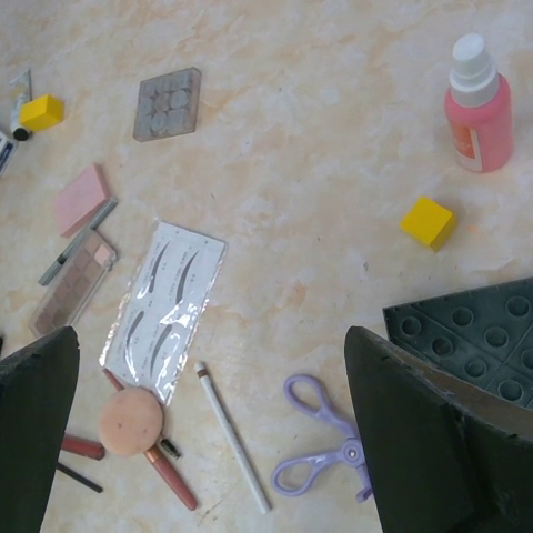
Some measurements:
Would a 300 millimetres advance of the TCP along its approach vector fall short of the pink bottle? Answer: no
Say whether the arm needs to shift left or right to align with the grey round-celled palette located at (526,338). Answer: right
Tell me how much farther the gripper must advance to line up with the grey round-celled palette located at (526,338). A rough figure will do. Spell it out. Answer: seventy-three millimetres
